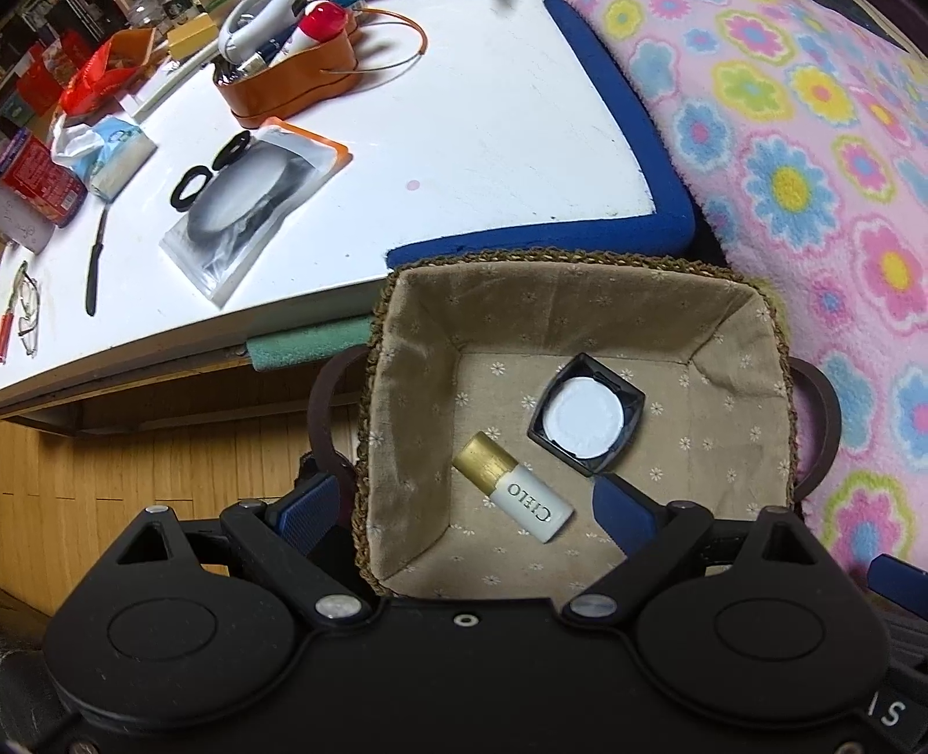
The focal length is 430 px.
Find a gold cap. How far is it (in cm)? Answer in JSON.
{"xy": [485, 461], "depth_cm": 27.2}
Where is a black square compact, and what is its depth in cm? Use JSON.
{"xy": [586, 415], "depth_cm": 28.2}
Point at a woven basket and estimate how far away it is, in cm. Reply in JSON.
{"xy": [551, 258], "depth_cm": 22.7}
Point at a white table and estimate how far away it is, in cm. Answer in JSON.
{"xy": [464, 145], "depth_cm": 29.9}
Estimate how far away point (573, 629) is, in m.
0.055
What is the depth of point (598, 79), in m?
0.305
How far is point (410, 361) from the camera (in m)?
0.245
